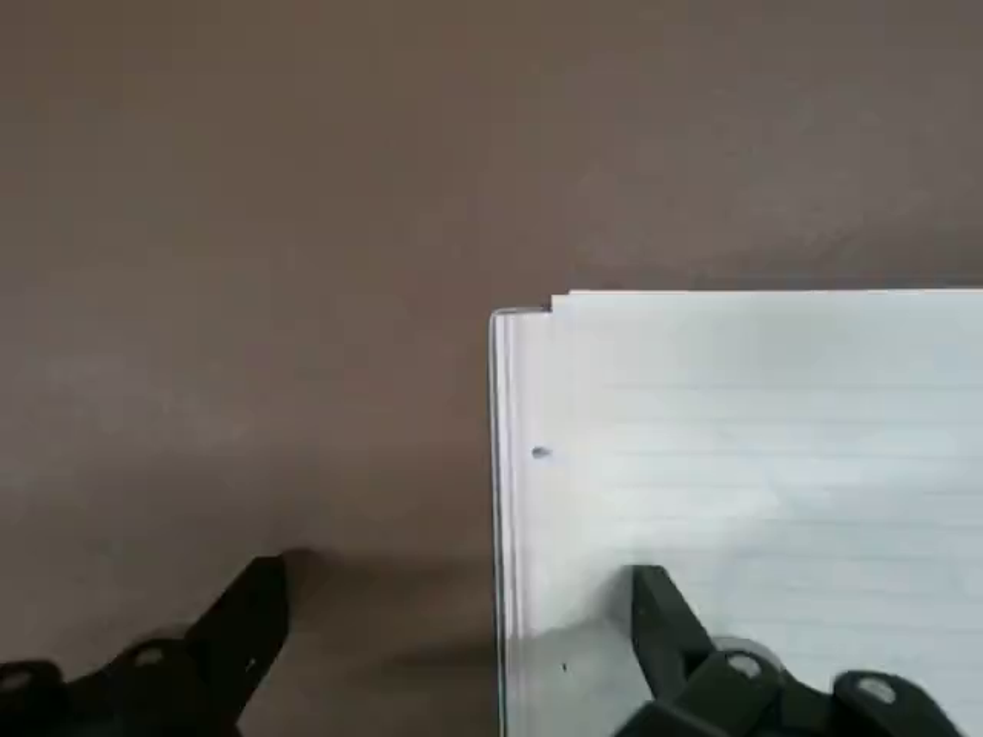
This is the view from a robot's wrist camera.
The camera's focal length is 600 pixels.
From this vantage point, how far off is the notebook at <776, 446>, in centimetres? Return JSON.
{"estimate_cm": 14.1}
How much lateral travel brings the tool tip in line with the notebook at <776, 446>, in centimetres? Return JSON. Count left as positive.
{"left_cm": -7.6}
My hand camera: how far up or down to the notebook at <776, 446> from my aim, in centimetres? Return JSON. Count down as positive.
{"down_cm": -3.6}
